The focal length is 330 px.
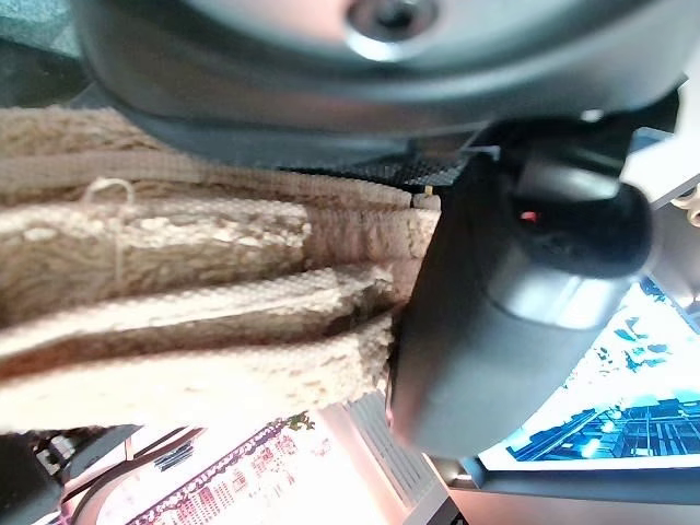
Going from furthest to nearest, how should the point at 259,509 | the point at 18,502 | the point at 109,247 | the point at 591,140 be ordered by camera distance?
the point at 259,509 → the point at 18,502 → the point at 109,247 → the point at 591,140

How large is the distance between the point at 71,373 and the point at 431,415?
8.4 centimetres

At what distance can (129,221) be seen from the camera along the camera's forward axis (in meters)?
0.07

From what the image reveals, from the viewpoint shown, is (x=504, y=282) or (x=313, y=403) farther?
(x=313, y=403)

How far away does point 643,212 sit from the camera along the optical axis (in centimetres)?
6.1

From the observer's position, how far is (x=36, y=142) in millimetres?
75

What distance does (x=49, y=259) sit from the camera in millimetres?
73

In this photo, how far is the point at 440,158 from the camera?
0.227 feet

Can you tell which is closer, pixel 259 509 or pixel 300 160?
pixel 300 160

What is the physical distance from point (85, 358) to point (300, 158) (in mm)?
67

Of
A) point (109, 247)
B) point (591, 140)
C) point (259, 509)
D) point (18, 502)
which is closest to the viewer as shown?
point (591, 140)

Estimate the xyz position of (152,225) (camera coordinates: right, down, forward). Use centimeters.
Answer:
(-4.9, -1.1, 7.6)

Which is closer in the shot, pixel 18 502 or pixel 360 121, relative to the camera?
pixel 360 121

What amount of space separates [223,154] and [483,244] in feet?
0.18

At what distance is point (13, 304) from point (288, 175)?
6.7 centimetres

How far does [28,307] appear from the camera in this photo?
0.239 ft

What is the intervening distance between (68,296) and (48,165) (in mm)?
30

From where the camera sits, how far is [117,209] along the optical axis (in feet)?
0.24

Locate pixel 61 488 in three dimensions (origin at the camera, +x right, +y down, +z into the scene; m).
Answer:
(-0.140, 0.098, 0.149)

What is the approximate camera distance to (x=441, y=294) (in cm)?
7.4

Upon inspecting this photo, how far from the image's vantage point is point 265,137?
6.1 cm

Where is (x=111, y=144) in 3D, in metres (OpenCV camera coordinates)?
(-0.059, -0.030, 0.077)
